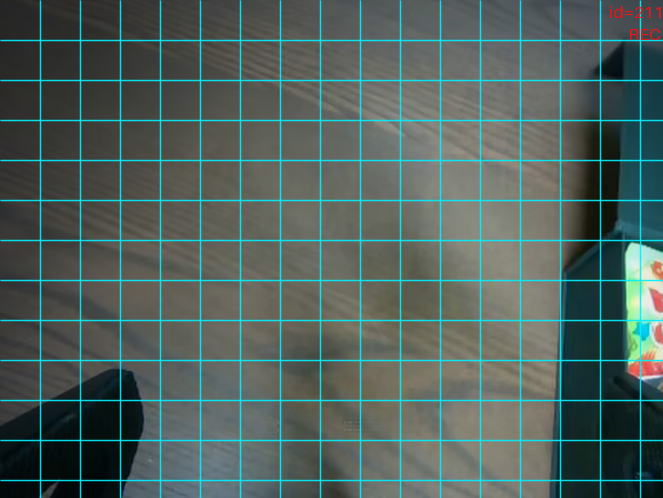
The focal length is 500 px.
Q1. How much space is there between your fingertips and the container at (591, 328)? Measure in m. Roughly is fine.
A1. about 0.30 metres

